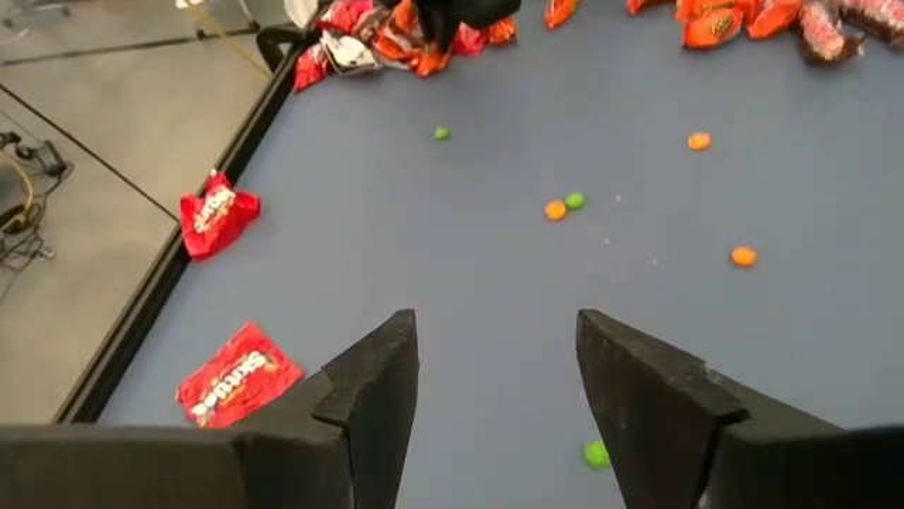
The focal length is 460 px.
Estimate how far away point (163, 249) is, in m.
0.43
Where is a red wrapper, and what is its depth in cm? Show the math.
Location: (218, 212)
Endpoints: (184, 243), (236, 191)
Size in the image = √((236 - 184)² + (243 - 191)²) = 74 px
Actual size ≈ 6.7 cm
Depth = focal length · actual size / size in the image = 460 · 6.7 / 74 = 41.6 cm
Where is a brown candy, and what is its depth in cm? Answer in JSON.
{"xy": [829, 47], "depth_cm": 37.7}
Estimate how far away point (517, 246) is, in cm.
35.9
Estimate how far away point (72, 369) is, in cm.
153.7
